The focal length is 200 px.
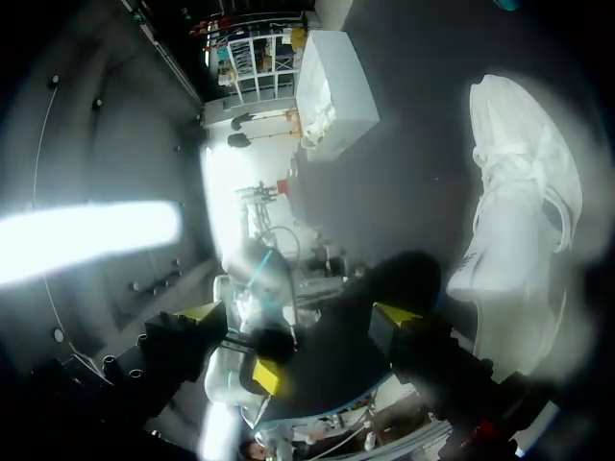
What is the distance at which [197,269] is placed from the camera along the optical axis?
406.1 cm

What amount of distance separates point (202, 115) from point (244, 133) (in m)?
1.436

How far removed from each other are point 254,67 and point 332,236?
149.05 inches

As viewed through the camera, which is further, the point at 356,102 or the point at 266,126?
the point at 266,126

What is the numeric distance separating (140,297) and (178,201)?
2.580m

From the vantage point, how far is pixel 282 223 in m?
4.541

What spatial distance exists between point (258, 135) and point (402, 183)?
4996 mm

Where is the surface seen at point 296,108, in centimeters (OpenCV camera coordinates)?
(-10.7, -321.0, 451.4)

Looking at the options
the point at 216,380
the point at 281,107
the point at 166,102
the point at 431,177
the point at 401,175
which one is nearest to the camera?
the point at 431,177

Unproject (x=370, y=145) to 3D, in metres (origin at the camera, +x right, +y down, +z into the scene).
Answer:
(0.166, -0.207, 0.430)

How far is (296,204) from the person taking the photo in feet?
7.936

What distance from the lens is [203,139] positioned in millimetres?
4530

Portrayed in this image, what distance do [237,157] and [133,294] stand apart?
12.677 feet

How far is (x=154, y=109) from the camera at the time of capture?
265.0 cm

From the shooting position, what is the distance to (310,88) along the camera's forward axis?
57.2 centimetres

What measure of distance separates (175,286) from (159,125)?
10.697 ft

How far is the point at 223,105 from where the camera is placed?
439.0 centimetres

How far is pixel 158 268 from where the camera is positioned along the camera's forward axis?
297.4 cm

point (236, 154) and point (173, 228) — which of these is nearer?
point (173, 228)

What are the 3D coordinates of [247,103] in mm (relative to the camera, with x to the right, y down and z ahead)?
(-1392, -3396, 4404)

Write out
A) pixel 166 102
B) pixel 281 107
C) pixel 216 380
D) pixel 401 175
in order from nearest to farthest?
pixel 401 175 < pixel 216 380 < pixel 166 102 < pixel 281 107

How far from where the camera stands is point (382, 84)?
29.5 centimetres

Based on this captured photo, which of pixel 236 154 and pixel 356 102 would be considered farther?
pixel 236 154
